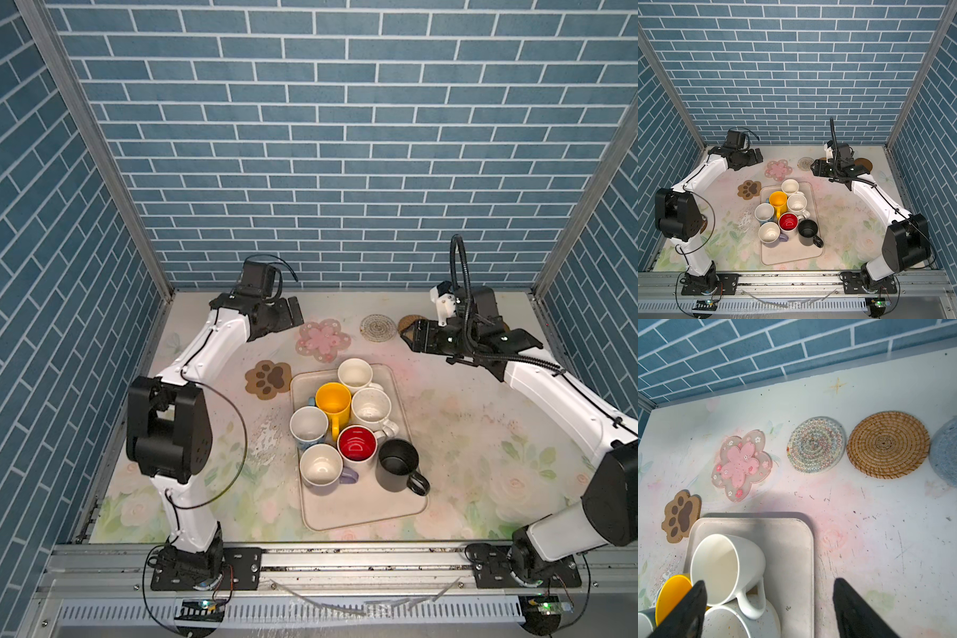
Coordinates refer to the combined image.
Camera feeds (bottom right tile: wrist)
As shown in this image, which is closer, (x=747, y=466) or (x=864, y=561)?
(x=864, y=561)

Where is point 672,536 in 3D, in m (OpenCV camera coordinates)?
(-0.298, 0.132, 0.382)

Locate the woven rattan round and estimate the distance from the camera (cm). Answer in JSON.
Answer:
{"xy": [887, 444], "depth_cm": 31.1}

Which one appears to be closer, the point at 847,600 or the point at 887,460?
the point at 847,600

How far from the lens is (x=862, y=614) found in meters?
0.073

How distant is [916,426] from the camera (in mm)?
308

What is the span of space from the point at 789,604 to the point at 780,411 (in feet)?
1.138

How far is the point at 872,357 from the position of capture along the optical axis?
1.288 ft

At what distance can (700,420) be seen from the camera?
1.590 feet

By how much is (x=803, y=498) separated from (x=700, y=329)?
0.400 meters

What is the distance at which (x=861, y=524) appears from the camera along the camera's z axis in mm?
287

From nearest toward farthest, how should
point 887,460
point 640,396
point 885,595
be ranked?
point 885,595 → point 887,460 → point 640,396

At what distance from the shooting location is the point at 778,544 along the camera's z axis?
30.8 centimetres

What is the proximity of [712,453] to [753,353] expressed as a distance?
239 mm

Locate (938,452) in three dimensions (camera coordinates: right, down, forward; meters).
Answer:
(0.190, -0.033, 0.288)

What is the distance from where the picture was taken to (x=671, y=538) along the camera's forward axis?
1.253 ft

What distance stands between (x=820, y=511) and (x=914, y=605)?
0.157 meters

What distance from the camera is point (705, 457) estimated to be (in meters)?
0.433
